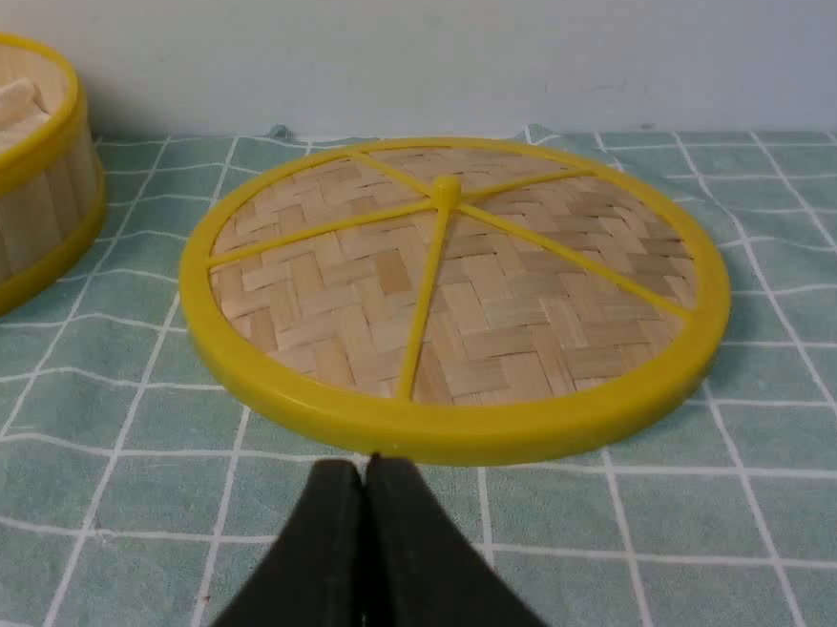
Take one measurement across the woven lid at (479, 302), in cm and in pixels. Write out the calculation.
Actual size ~ 23.9 cm
Edge pixels: (181, 302), (729, 302)
Size in pixels = 729 - 181 = 548 px
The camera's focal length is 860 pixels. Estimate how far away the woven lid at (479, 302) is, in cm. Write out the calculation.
Depth = focal length * actual size / size in pixels = 860 * 23.9 / 548 = 37.5 cm
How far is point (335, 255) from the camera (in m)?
0.410
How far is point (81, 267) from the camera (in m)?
0.446
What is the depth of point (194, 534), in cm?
30.2
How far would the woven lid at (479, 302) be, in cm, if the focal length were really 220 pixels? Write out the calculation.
Depth = focal length * actual size / size in pixels = 220 * 23.9 / 548 = 9.6 cm
